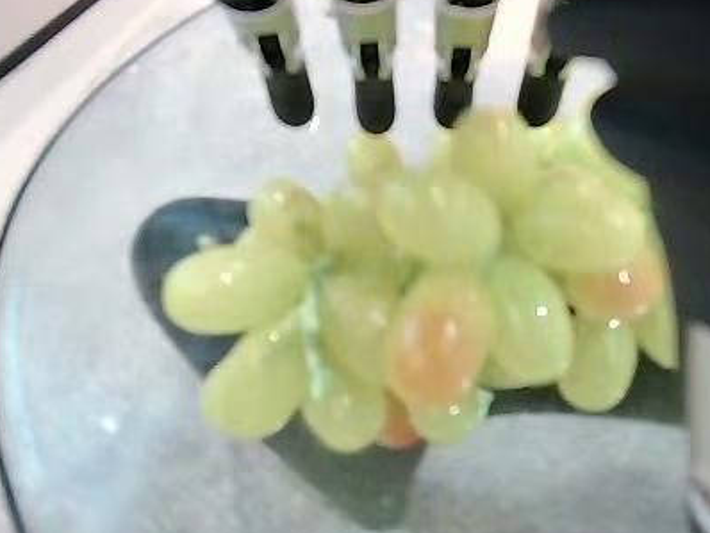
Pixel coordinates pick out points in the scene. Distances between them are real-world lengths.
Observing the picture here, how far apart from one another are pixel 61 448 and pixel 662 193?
0.199 meters

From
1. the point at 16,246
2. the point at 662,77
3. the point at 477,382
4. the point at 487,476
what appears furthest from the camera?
the point at 16,246

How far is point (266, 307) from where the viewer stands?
0.171 metres

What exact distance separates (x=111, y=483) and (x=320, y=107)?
0.671ft

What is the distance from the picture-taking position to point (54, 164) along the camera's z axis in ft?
1.000

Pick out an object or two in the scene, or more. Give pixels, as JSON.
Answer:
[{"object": "grapes", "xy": [423, 303]}]

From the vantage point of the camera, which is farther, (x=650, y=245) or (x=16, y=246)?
(x=16, y=246)

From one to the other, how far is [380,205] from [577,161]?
0.201 ft

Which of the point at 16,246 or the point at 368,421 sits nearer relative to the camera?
the point at 368,421

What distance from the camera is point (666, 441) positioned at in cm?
16.7

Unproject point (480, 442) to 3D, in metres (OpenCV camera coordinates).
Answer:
(0.042, 0.058, 0.182)

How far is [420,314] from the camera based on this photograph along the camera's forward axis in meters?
0.136

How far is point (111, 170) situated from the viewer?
0.297 meters

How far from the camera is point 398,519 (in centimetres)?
22.1

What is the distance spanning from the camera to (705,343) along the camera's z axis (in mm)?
63

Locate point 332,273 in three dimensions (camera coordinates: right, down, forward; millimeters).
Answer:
(-6, 2, 169)

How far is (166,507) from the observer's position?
180mm

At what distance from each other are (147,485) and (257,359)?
0.191 ft
